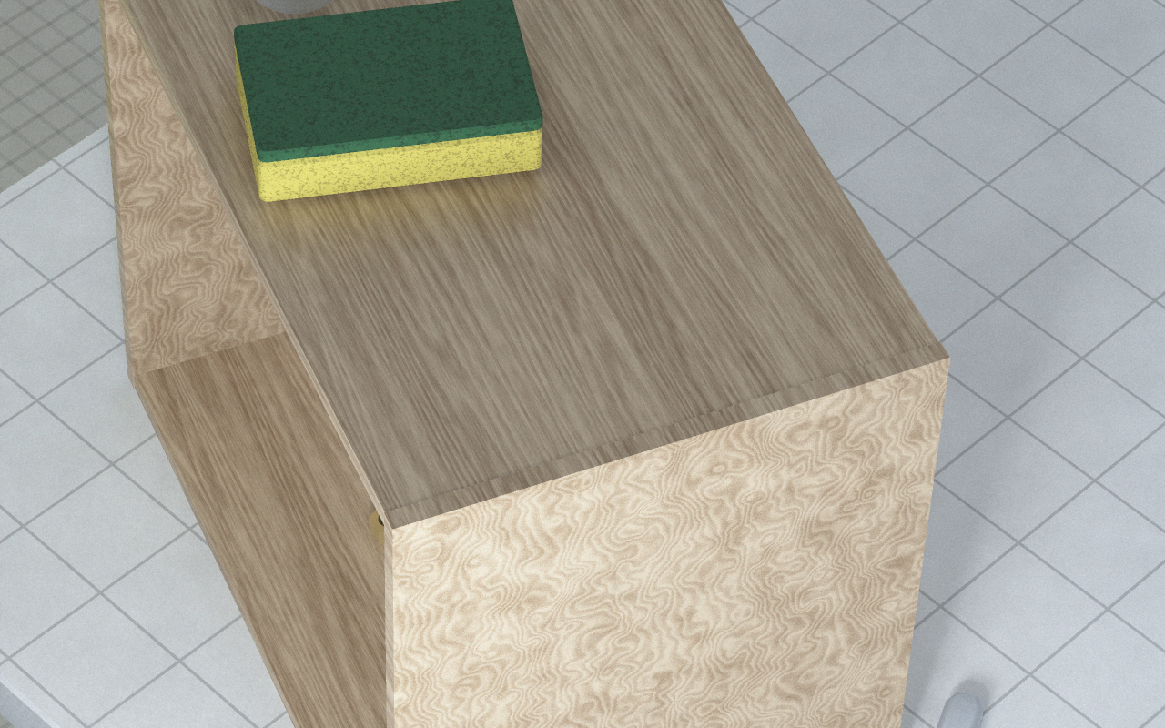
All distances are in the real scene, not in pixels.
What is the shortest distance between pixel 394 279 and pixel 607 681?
7.26 inches

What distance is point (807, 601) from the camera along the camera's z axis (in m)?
1.75

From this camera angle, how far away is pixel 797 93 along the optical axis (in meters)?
2.15

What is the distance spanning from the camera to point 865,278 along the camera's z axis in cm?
169.2

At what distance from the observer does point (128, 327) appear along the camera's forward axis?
1976 mm

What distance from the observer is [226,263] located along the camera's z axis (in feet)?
6.47

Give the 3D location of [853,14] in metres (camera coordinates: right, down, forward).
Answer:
(0.136, -0.176, 2.185)

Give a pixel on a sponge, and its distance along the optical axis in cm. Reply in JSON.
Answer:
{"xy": [387, 98], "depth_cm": 171.0}

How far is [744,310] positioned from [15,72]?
1598 mm

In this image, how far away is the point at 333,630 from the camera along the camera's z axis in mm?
1907

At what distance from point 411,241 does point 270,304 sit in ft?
1.03

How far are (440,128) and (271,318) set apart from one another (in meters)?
0.33

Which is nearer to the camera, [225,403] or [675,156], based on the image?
[675,156]

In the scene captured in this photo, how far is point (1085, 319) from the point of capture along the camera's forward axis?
2052mm

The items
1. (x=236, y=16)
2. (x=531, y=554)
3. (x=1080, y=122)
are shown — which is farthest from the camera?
(x=1080, y=122)

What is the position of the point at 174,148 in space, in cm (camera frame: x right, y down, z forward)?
(-17.9, -9.4, 190.4)

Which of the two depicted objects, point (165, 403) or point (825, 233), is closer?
point (825, 233)

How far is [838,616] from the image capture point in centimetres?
176.3
